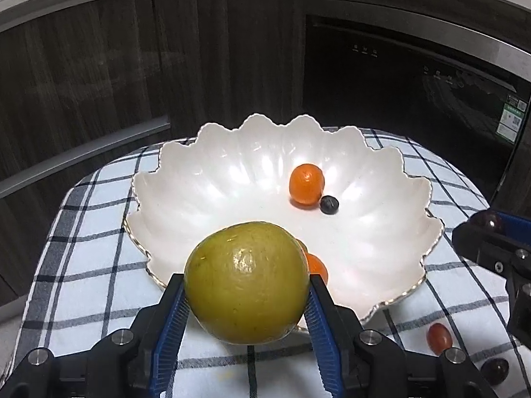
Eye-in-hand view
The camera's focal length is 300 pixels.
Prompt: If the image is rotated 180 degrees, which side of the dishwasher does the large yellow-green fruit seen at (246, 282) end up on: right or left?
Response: right

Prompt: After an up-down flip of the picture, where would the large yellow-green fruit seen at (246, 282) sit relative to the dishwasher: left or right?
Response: left

